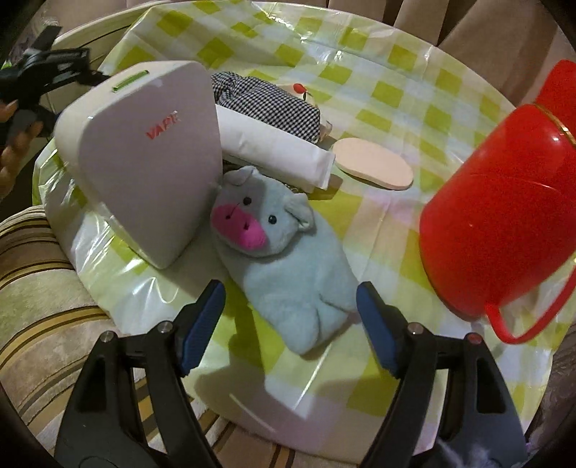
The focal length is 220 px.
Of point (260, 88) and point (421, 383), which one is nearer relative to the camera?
point (421, 383)

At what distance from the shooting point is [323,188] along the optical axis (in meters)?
0.180

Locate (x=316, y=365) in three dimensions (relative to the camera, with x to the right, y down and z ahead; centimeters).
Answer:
(1.6, 8.7, 11.9)

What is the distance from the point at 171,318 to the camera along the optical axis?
0.121m

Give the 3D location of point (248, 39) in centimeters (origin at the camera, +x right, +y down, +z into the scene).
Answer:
(-8.1, -36.1, 30.7)

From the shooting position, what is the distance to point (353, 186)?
20.4 cm

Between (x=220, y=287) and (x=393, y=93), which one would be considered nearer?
(x=220, y=287)

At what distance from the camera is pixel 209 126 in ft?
0.367

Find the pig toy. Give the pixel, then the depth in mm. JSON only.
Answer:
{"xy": [295, 274], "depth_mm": 130}

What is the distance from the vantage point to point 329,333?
119 mm

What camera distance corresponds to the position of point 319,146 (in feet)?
0.769

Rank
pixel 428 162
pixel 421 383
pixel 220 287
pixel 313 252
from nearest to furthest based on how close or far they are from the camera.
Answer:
pixel 421 383
pixel 220 287
pixel 313 252
pixel 428 162

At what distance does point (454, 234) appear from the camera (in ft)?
0.429

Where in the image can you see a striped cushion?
(36, 306)

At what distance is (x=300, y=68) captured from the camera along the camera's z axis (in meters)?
0.360

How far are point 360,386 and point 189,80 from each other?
0.656ft

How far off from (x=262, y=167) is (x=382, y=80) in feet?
1.215

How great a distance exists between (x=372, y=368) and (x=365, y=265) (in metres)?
0.078

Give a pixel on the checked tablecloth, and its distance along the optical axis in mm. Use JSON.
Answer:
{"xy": [396, 90], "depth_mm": 344}

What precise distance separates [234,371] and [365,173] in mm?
204
